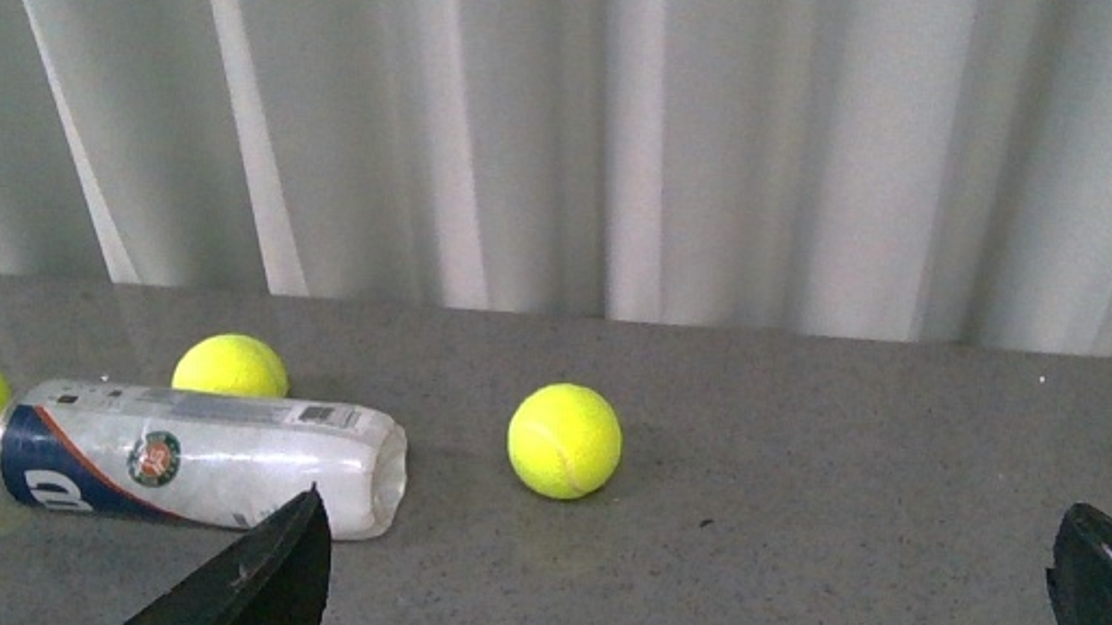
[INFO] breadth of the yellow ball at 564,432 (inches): 2.7
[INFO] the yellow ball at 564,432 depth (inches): 19.8
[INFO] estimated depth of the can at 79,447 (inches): 18.6
